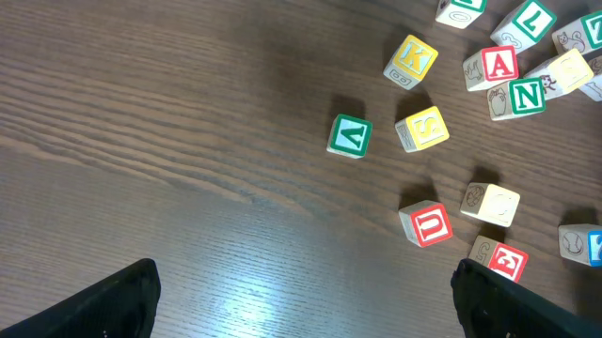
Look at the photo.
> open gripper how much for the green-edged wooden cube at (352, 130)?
3.2 cm
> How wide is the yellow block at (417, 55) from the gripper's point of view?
3.1 cm
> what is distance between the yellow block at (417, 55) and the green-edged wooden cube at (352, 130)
8.6 cm
